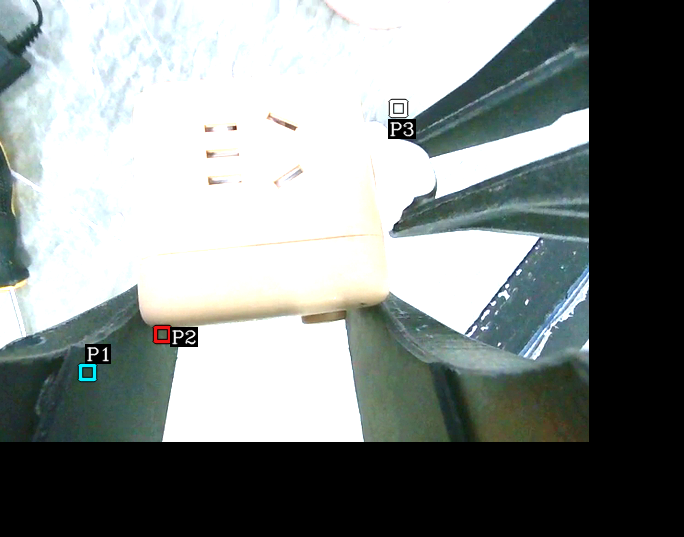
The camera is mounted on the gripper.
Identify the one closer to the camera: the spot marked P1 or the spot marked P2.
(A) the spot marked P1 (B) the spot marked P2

(A)

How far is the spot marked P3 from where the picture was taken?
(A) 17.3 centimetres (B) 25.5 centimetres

(B)

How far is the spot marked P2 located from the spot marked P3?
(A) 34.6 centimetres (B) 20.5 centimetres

(B)

